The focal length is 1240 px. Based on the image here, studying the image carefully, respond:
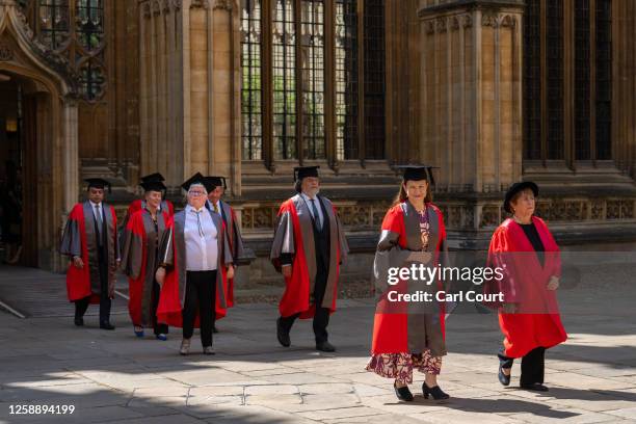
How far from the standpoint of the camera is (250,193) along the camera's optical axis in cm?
1941

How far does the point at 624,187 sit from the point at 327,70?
6.53 metres

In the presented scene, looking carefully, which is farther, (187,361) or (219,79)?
(219,79)

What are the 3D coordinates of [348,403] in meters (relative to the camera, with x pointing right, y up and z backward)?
(0.22, -1.36, -8.80)

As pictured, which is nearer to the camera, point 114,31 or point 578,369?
point 578,369

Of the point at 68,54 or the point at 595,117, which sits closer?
the point at 68,54

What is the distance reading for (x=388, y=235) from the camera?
30.1 ft

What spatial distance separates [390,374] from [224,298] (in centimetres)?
309

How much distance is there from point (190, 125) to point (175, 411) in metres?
9.31

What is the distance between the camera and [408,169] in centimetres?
920

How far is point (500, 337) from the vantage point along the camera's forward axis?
12789 mm

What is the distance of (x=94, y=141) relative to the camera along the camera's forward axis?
18.8 metres

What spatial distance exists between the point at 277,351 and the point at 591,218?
12370mm

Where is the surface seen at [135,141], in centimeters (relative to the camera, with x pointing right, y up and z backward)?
(-278, 107, -1889)

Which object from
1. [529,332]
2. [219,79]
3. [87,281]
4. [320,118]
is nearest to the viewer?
[529,332]

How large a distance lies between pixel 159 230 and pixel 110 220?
0.82 m

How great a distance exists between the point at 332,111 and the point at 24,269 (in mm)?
5787

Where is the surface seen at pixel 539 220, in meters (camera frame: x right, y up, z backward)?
(1.72, -0.07, -9.61)

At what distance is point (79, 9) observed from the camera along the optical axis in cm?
1870

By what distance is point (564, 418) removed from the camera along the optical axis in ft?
27.1

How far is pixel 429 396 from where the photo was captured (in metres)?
9.20

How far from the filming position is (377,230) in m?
20.7

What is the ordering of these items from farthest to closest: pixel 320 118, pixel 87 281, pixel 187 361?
pixel 320 118
pixel 87 281
pixel 187 361
